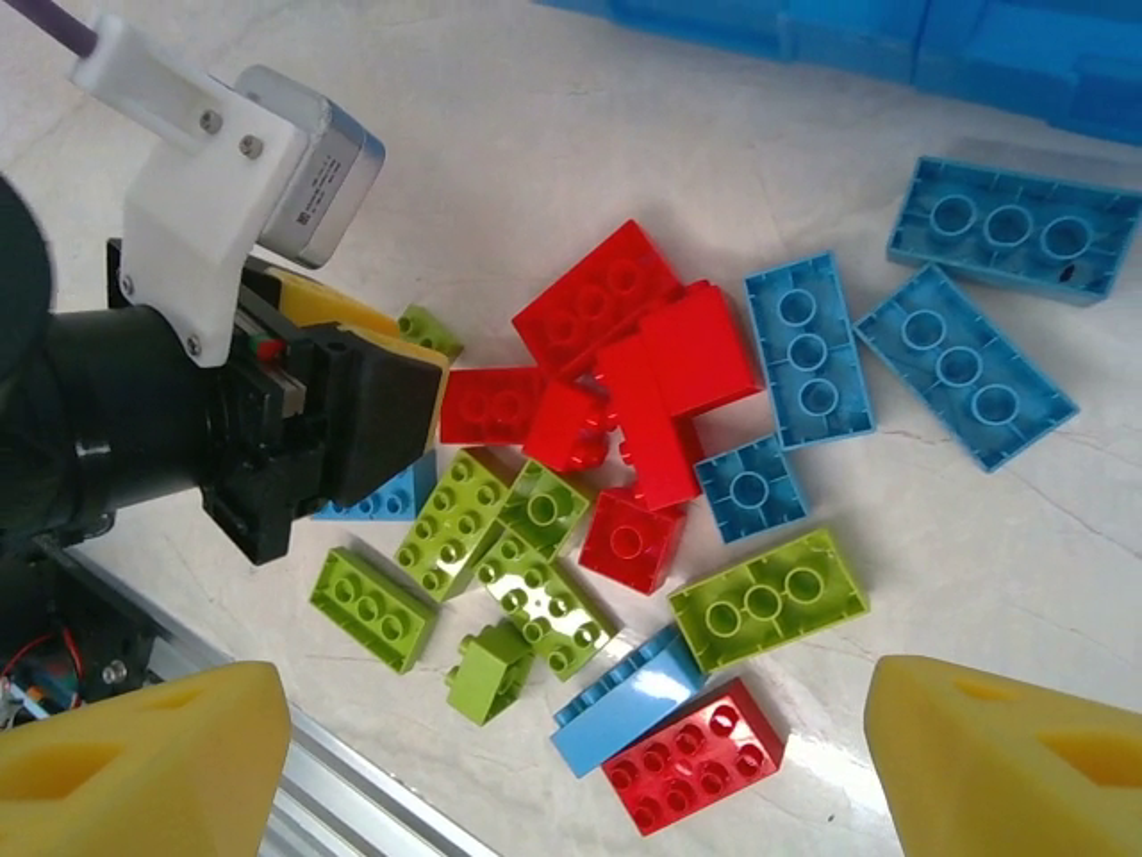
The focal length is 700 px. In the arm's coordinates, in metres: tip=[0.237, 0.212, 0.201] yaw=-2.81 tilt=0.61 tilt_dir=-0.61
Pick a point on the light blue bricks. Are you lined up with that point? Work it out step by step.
Light blue bricks: pixel (807, 349)
Going straight down, the gripper lands at: (755, 539)
Offset right in the picture ≈ 0.019 m
Offset up in the picture ≈ 0.067 m
Picture right, in the arm's axes = (cos(yaw), sin(yaw)) = (cos(-2.81), sin(-2.81)) = (-0.946, -0.326)
Picture up, in the arm's axes = (-sin(yaw), cos(yaw)) = (0.326, -0.946)
Move = offset right × picture right + offset up × picture up = 0.019 × (-0.946, -0.326) + 0.067 × (0.326, -0.946) = (0.004, -0.070) m
Target = tip + move = (0.237, 0.212) + (0.004, -0.070) = (0.241, 0.142) m
Distance to move = √(0.004² + (-0.070)²) = 0.070 m
Lined up (within 0.02 m)? 0.070 ≥ 0.02, so no
